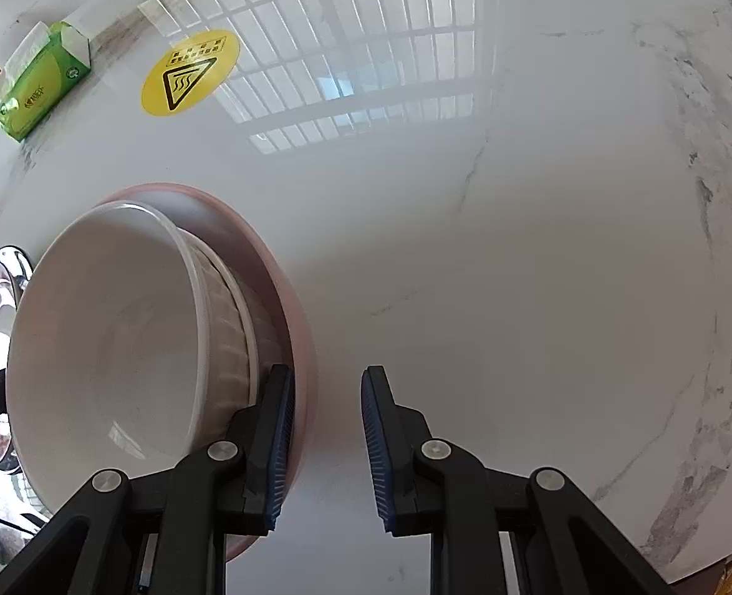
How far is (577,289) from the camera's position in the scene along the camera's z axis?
169 millimetres

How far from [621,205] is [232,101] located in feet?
0.836

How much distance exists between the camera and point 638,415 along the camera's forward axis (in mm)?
151

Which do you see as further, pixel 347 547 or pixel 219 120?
pixel 219 120

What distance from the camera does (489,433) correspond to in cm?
16.4

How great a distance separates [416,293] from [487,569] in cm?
14.2

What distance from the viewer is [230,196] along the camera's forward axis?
213mm

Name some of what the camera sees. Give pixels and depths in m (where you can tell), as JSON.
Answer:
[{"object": "white bowl", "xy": [114, 347], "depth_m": 0.137}, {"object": "pink bowl", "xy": [281, 285]}]

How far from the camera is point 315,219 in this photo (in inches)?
7.87

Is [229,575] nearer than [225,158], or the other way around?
[229,575]

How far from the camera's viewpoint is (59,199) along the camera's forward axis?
0.252 metres

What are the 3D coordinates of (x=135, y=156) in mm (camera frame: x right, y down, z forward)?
(-173, -106, 239)

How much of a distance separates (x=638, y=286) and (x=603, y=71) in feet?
0.477

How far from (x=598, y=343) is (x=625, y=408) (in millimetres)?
37

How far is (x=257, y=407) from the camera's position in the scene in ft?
0.310

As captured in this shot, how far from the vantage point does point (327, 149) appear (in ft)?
0.681

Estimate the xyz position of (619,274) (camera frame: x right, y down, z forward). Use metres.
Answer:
(0.131, -0.010, 0.166)

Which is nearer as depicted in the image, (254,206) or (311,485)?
(311,485)
